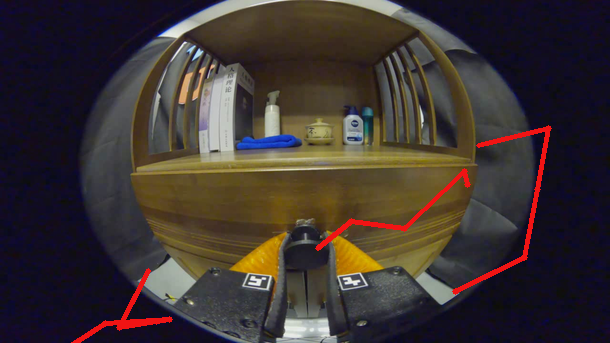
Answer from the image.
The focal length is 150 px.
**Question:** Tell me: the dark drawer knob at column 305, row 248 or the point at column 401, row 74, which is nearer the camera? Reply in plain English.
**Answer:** Of the dark drawer knob at column 305, row 248 and the point at column 401, row 74, the shallower in depth is the dark drawer knob at column 305, row 248.

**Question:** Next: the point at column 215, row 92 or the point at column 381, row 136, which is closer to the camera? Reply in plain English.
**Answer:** In this photo, of the point at column 215, row 92 and the point at column 381, row 136, the one closer to the camera is the point at column 215, row 92.

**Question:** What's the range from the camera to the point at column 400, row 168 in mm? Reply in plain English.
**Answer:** The point at column 400, row 168 appears at a camera distance of 128 millimetres.

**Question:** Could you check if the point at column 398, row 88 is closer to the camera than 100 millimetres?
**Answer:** Nope.

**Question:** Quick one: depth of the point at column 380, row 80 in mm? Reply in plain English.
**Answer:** From the viewpoint of this photo, the point at column 380, row 80 is 387 millimetres away.

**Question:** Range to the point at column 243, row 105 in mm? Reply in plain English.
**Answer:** The estimated depth of the point at column 243, row 105 from the camera is 357 millimetres.

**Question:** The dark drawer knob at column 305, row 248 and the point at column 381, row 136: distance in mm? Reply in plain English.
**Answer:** The dark drawer knob at column 305, row 248 and the point at column 381, row 136 sit about 488 millimetres from each other.

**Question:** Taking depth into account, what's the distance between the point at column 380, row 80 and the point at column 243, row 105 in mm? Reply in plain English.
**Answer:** The distance of the point at column 380, row 80 from the point at column 243, row 105 is about 450 millimetres.

